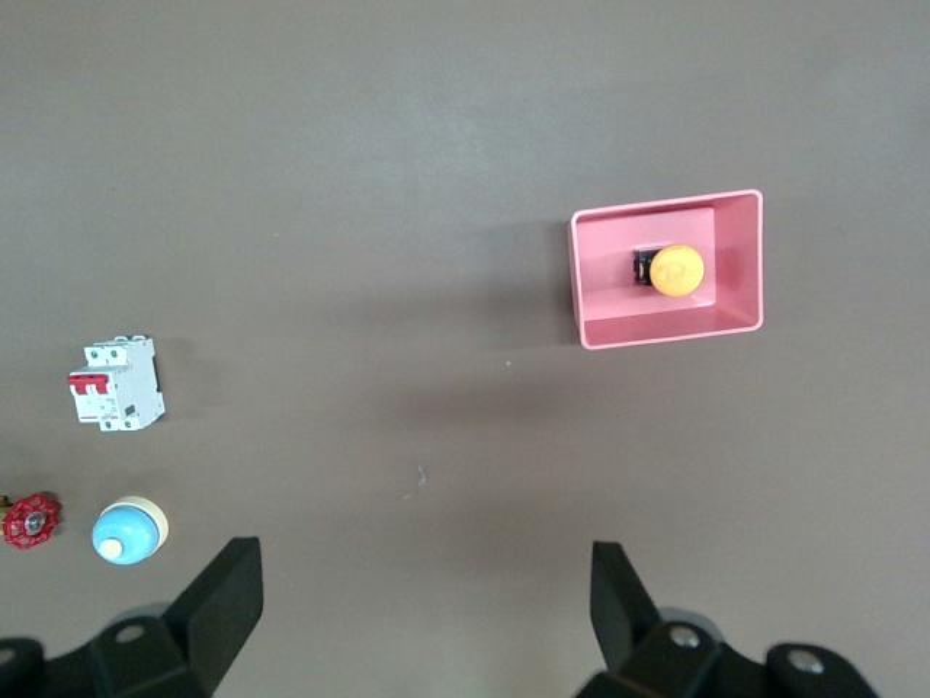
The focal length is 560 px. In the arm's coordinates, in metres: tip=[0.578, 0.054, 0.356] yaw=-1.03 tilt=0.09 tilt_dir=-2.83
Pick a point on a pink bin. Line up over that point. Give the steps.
Pink bin: at (618, 311)
Going straight down, the gripper lands at: (460, 336)
Gap right in the picture ~ 0.143 m
Gap up in the picture ~ 0.020 m
Picture right, in the arm's axes = (cos(yaw), sin(yaw)) = (cos(-1.03), sin(-1.03)) = (0.515, -0.857)
Picture up, in the arm's axes = (-sin(yaw), cos(yaw)) = (0.857, 0.515)
Move = gap right * picture right + gap up * picture up = 0.143 * (0.515, -0.857) + 0.020 * (0.857, 0.515) = (0.091, -0.112) m
New position = tip + move = (0.578, 0.054) + (0.091, -0.112) = (0.669, -0.058) m
Distance to move = sqrt(0.091**2 + (-0.112)**2) = 0.144 m
Lined up to begin with (within 0.02 m)? 0.144 >= 0.02, so no
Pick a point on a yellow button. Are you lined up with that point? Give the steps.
Yellow button: at (676, 272)
Going straight down, the gripper lands at: (460, 336)
Gap right in the picture ~ 0.165 m
Gap up in the picture ~ 0.061 m
Picture right, in the arm's axes = (cos(yaw), sin(yaw)) = (cos(-1.03), sin(-1.03)) = (0.515, -0.857)
Picture up, in the arm's axes = (-sin(yaw), cos(yaw)) = (0.857, 0.515)
Move = gap right * picture right + gap up * picture up = 0.165 * (0.515, -0.857) + 0.061 * (0.857, 0.515) = (0.137, -0.110) m
New position = tip + move = (0.578, 0.054) + (0.137, -0.110) = (0.715, -0.056) m
Distance to move = sqrt(0.137**2 + (-0.110)**2) = 0.176 m
Lined up (within 0.02 m)? 0.176 >= 0.02, so no
